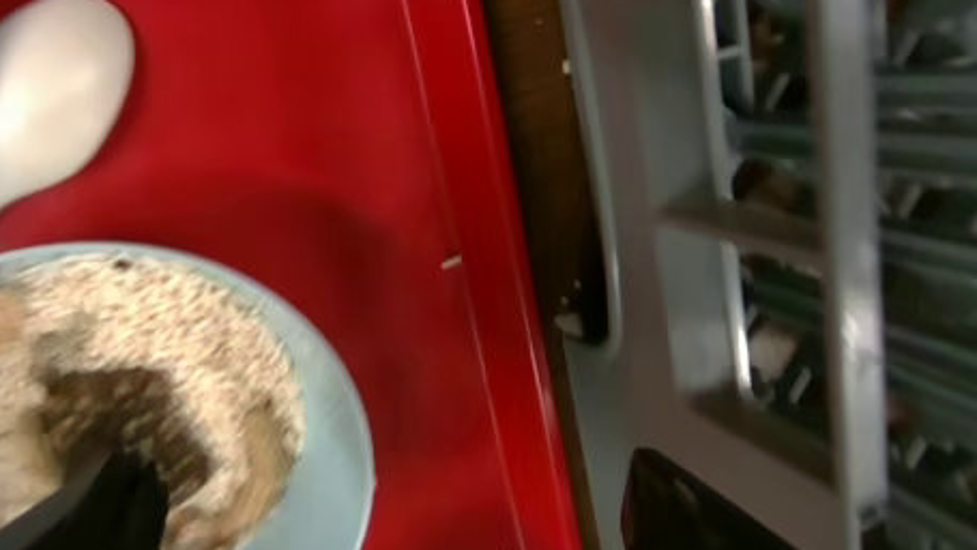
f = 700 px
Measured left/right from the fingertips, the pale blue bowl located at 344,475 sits 1.2 cm to the left.
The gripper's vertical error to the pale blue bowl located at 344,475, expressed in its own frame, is 6.5 cm down.
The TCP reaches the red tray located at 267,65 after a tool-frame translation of 3.2 cm to the left, 3.3 cm up and 11.1 cm forward.
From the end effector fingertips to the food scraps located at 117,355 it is 10.4 cm.
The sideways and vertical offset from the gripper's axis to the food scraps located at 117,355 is 6.8 cm to the left and 3.0 cm down.
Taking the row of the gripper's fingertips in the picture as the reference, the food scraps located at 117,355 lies above it.
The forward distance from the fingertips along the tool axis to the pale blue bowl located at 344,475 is 6.7 cm.
